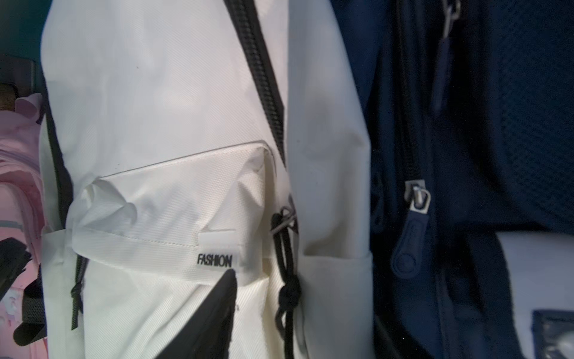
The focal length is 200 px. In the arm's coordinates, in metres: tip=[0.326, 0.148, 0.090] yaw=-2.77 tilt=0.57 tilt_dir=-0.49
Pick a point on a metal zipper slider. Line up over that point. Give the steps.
Metal zipper slider: at (407, 252)
Spot straight below the gripper: (291, 281)
Error right in the picture ≈ 0.050 m
Error up in the picture ≈ 0.019 m
Picture right, in the arm's axes = (cos(yaw), sin(yaw)) = (cos(-2.77), sin(-2.77)) = (-0.932, -0.363)
Picture up, in the arm's axes = (-sin(yaw), cos(yaw)) = (0.363, -0.932)
Move = error right × picture right + error up × picture up = 0.050 × (-0.932, -0.363) + 0.019 × (0.363, -0.932) = (-0.040, -0.036) m
New position = tip + move = (0.326, 0.148) + (-0.040, -0.036) = (0.286, 0.112) m
Distance to move = √((-0.040)² + (-0.036)²) = 0.054 m
Lined up before the move (within 0.02 m)? 0.054 ≥ 0.02, so no
